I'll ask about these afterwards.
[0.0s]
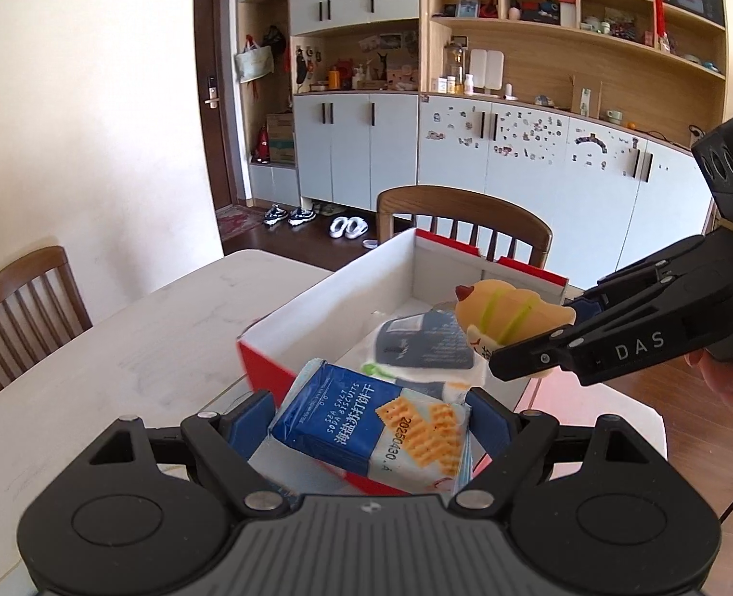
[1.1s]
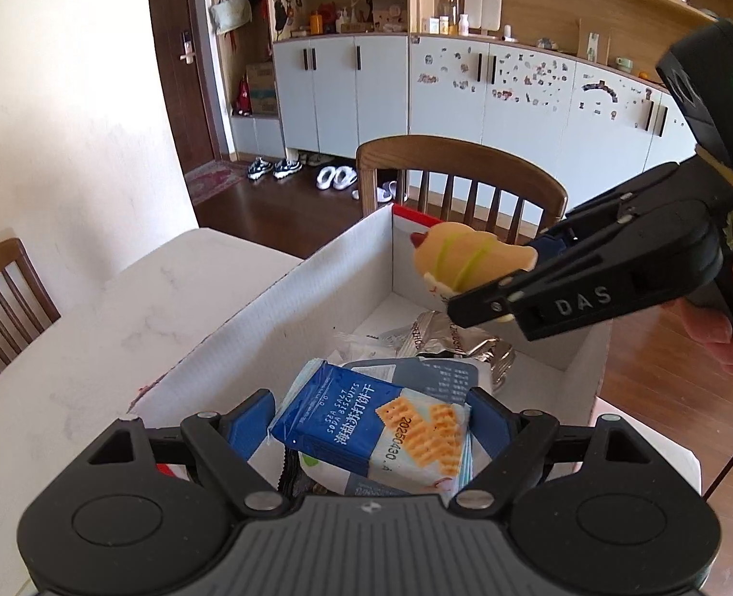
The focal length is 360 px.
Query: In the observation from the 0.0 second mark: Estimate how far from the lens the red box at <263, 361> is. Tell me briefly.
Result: Depth: 26.6cm.
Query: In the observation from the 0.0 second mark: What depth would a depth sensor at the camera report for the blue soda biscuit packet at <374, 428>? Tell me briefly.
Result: 11.5cm.
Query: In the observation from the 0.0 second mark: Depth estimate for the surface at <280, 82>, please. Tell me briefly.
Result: Close to 256.1cm.
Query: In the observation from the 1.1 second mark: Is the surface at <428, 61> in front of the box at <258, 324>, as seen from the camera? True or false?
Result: False.
